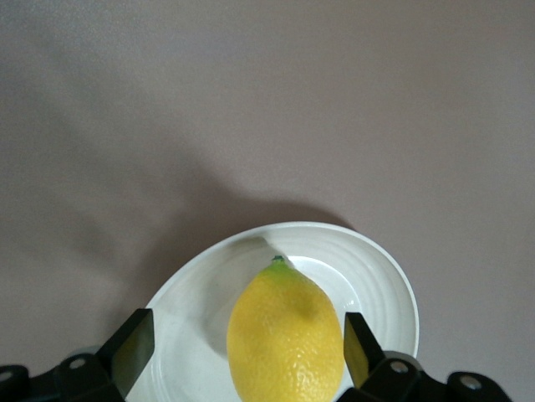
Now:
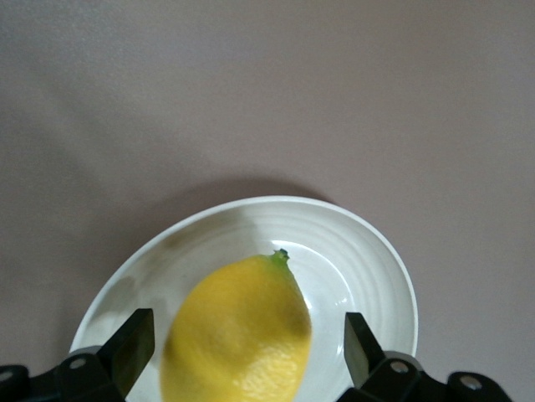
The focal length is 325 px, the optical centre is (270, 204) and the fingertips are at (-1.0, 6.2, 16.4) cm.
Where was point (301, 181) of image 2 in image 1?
[319, 203]
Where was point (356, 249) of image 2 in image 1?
[366, 266]
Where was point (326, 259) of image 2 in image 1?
[339, 273]
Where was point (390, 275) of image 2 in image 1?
[396, 289]
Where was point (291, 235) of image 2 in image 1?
[310, 252]
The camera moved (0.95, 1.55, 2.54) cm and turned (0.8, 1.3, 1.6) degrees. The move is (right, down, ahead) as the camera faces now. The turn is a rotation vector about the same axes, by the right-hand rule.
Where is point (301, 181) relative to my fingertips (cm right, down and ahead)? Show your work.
Same point in image 1: (319, 203)
Lens distortion: small
Without the rotation = (319, 203) rotated by (-0.8, -1.3, -1.6) degrees = (312, 206)
Disparity in y = 206 - 181 = 25 px
Pixels from centre = 206 - 204 = 2 px
Depth = (focal length × move down - pixels from centre × move ahead) / disparity = (325 × 1.55 - 2 × 2.54) / 25 = (503.75 - 5.08) / 25 = 498.67 / 25 = 19.9 cm
Right of the camera = (x - centre x) × depth / focal length = (301 - 270) × 19.9 / 325 = 1.9 cm
Down from the camera = (y - centre y) × depth / focal length = (181 - 204) × 19.9 / 325 = -1.4 cm
From the fingertips = (right, down, depth) - fingertips = (1.9, -1.4, 19.9) - (-1.0, 6.2, 16.4) = (2.9, -7.6, 3.5) cm
Between the fingers? no
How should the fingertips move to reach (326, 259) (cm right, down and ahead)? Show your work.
Same point in image 1: (339, 273)
Lens distortion: small
Without the rotation = (339, 273) rotated by (-0.8, -1.3, -1.6) degrees = (333, 276)
Disparity in y = 276 - 259 = 17 px
Pixels from centre = 276 - 204 = 72 px
Depth = (focal length × move down - pixels from centre × move ahead) / disparity = (325 × 1.55 - 72 × 2.54) / 17 = (503.75 - 182.88) / 17 = 320.87 / 17 = 18.9 cm
Right of the camera = (x - centre x) × depth / focal length = (326 - 270) × 18.9 / 325 = 3.3 cm
Down from the camera = (y - centre y) × depth / focal length = (259 - 204) × 18.9 / 325 = 3.2 cm
From the fingertips = (right, down, depth) - fingertips = (3.3, 3.2, 18.9) - (-1.0, 6.2, 16.4) = (4.3, -3.0, 2.5) cm
Between the fingers? no
